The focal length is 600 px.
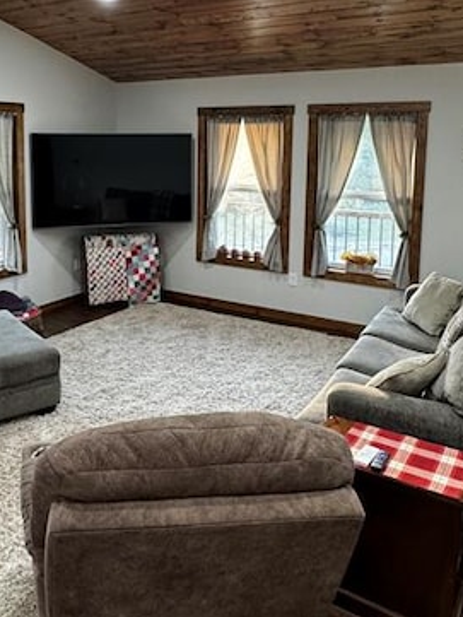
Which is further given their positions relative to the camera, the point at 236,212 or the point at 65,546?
the point at 236,212

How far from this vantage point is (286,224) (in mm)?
6108

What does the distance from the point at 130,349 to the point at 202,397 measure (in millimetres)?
1139

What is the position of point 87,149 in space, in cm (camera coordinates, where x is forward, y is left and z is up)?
(592, 151, 168)

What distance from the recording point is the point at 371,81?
5.34 m

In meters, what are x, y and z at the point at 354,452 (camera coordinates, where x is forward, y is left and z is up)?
(2.61, -0.48, -0.54)

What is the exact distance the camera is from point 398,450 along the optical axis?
2670mm

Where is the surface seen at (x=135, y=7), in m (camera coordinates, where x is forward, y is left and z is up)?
(4.38, 0.77, 2.41)

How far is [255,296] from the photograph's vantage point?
6.46m

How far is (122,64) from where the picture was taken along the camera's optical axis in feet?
19.2

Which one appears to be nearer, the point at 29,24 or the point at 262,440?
the point at 262,440

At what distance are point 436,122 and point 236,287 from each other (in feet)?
8.50

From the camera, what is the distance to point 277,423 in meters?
1.80

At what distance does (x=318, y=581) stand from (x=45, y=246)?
16.3 feet

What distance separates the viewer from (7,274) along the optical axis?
5707 mm

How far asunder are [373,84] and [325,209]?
1.25m

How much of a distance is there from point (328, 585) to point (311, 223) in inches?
173

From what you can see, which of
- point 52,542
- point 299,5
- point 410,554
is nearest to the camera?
point 52,542

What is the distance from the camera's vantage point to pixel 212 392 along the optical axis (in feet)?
14.9

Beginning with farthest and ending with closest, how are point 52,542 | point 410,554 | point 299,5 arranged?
1. point 299,5
2. point 410,554
3. point 52,542

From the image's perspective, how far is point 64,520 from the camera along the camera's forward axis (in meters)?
1.55

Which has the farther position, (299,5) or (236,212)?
(236,212)

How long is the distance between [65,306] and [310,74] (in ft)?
11.5
